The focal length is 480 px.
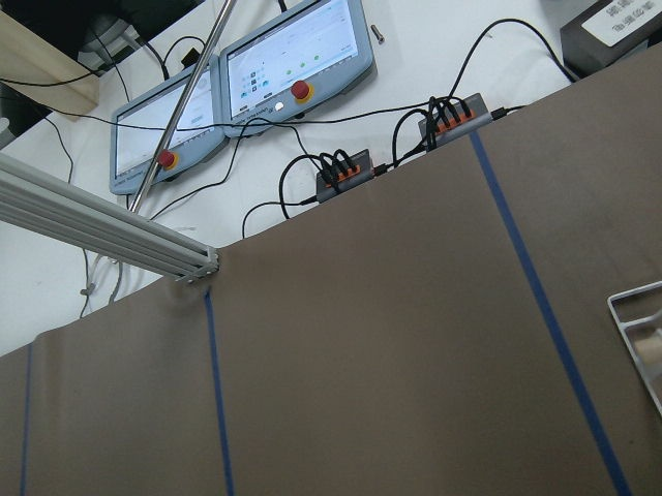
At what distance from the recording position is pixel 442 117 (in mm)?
640

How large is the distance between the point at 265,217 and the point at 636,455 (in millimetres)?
578

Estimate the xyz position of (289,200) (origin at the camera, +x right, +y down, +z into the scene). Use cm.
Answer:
(-7.0, -7.4, 77.6)

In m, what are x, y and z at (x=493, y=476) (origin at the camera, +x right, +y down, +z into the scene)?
(0.146, 0.208, 0.430)

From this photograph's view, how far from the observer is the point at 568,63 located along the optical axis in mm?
610

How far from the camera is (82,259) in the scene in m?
1.00

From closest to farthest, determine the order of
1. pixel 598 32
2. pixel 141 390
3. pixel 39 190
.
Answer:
pixel 39 190, pixel 598 32, pixel 141 390

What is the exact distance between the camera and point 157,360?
66.9 centimetres

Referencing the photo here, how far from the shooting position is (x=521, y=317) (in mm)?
460

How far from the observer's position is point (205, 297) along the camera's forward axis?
0.66m

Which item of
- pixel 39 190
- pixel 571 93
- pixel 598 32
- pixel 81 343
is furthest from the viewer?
pixel 81 343

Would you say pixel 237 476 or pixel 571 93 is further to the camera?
pixel 237 476

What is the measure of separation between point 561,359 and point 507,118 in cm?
26.3

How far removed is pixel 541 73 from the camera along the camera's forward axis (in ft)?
2.09

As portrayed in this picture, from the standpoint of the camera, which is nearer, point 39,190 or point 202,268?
point 39,190

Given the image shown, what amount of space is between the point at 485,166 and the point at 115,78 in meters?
1.00

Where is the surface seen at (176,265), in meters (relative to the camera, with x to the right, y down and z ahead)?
(-0.203, 0.024, 0.622)

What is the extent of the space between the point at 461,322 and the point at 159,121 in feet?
2.47

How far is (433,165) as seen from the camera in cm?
55.5

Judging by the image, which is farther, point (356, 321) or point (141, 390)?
point (141, 390)

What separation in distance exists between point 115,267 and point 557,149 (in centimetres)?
81.0

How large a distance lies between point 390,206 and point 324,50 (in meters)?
0.38

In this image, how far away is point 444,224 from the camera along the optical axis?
0.53 metres
